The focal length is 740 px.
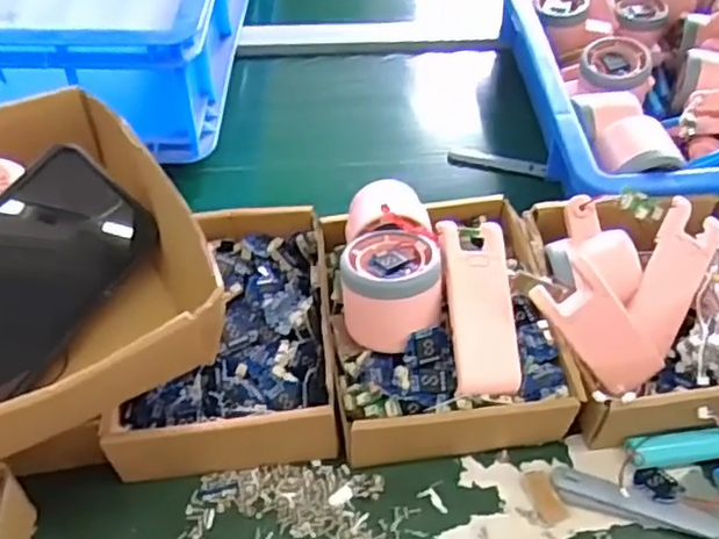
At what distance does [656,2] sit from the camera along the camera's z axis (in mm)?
698

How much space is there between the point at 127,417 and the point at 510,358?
0.227 metres

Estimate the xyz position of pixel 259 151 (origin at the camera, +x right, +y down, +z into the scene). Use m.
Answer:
(-0.123, -0.145, 0.919)

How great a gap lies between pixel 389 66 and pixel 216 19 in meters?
0.251

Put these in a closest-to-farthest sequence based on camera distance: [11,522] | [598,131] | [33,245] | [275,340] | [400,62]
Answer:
1. [11,522]
2. [33,245]
3. [275,340]
4. [598,131]
5. [400,62]

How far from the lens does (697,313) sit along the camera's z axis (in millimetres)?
456

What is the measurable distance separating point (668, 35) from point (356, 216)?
43.1 cm

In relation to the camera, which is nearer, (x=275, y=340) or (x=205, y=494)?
(x=205, y=494)

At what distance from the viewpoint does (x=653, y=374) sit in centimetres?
45.2

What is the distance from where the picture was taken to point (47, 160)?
0.430 meters

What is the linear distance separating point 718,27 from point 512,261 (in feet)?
1.135

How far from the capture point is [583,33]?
0.670 meters

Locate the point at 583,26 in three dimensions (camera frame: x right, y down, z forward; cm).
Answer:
(20.6, -22.4, 67.3)

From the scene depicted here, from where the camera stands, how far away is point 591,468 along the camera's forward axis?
44.0 centimetres

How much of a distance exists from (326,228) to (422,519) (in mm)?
200

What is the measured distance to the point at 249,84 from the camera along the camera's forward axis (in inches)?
34.90

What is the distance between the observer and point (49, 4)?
795mm

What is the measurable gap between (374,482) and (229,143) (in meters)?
0.561

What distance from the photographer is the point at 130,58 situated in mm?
547

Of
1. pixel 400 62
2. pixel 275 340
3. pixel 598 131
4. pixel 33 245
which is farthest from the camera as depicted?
pixel 400 62

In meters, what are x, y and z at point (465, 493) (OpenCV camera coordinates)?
(0.062, 0.131, 0.433)

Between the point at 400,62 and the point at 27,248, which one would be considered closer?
the point at 27,248

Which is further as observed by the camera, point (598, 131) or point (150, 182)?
point (598, 131)
